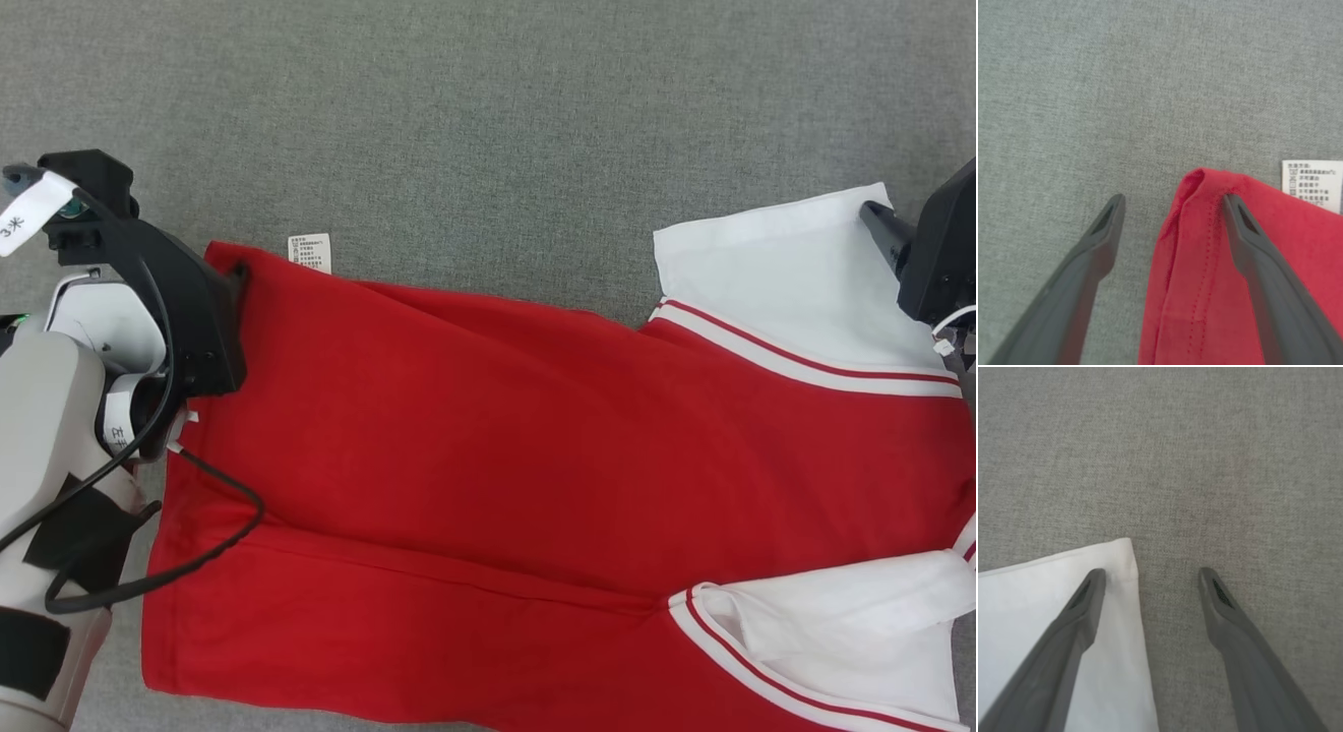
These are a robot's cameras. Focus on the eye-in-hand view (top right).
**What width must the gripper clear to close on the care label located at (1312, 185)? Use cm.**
I'd estimate 1.8 centimetres.

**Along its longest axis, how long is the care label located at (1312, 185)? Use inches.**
That's around 1.0 inches.

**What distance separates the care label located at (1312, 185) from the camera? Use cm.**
10.2 centimetres or so.

